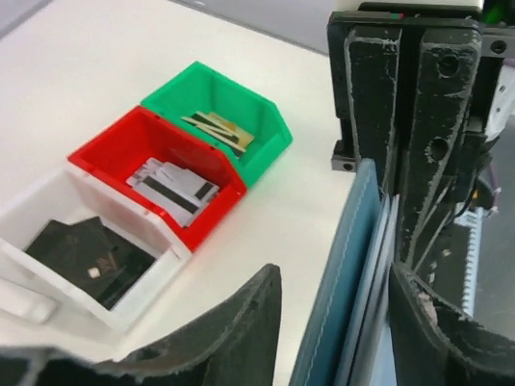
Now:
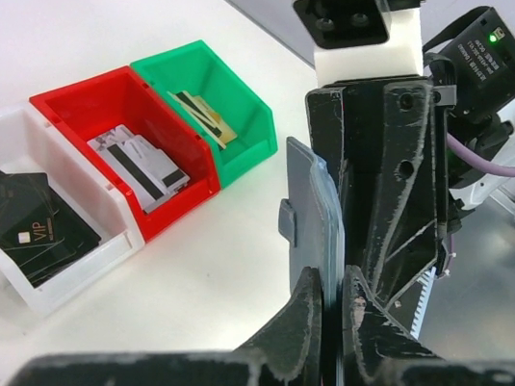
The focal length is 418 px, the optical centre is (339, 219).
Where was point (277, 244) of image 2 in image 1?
[316, 224]
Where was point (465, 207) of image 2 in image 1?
[489, 138]
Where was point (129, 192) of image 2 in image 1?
[163, 212]
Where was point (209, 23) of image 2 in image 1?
[207, 43]
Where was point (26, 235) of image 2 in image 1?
[95, 270]
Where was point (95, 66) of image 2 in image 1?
[119, 115]
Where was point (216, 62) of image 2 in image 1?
[215, 76]
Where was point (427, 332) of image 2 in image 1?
[486, 273]
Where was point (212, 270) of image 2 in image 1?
[258, 262]
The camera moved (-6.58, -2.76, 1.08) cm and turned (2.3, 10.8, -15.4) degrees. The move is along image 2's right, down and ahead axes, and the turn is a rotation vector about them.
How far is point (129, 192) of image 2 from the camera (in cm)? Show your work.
Same point in image 1: (163, 212)
Lens distortion: small
Without the rotation = (163, 212) rotated by (-2.3, -10.8, 15.4) degrees = (70, 166)
Parallax in x = 70 - 129 = -59 px
Pixels from centre = 70 - 339 = -269 px
Depth = (focal length × move right - pixels from centre × move ahead) / parallax = (418 × (-6.58) - (-269) × 1.08) / (-59) = (-2750.44 - (-290.52)) / (-59) = -2459.92 / (-59) = 41.7 cm
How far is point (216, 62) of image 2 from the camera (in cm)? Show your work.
Same point in image 1: (215, 76)
Lens distortion: small
Without the rotation = (215, 76) rotated by (-2.3, -10.8, 15.4) degrees = (171, 45)
Parallax in x = 171 - 216 = -45 px
Pixels from centre = 171 - 339 = -168 px
Depth = (focal length × move right - pixels from centre × move ahead) / parallax = (418 × (-6.58) - (-168) × 1.08) / (-45) = (-2750.44 - (-181.44)) / (-45) = -2569 / (-45) = 57.1 cm
